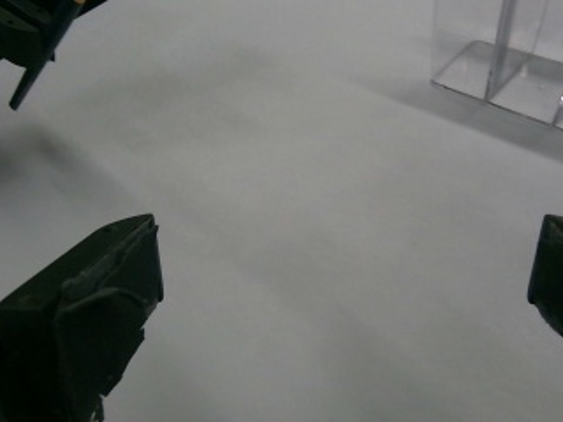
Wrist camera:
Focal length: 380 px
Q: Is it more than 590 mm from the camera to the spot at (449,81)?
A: No.
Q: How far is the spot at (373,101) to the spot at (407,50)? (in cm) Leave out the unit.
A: 6.1
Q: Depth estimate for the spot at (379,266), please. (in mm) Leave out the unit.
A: 192
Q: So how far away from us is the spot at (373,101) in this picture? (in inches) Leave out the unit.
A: 10.3
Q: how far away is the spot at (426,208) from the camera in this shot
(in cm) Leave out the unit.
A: 20.3
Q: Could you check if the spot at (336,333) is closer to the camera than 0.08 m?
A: No.
